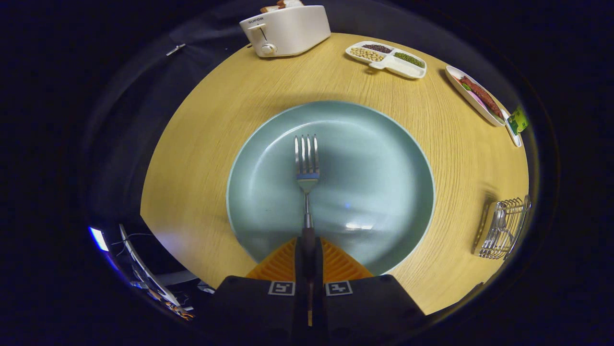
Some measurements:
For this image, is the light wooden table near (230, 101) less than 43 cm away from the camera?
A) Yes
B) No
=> A
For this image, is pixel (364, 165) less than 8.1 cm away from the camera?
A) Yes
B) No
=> B
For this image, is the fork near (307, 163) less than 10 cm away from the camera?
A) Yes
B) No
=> B
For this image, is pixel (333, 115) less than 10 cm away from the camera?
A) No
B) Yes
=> A
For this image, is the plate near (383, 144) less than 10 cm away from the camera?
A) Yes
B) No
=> B
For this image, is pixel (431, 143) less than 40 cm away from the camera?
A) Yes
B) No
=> A
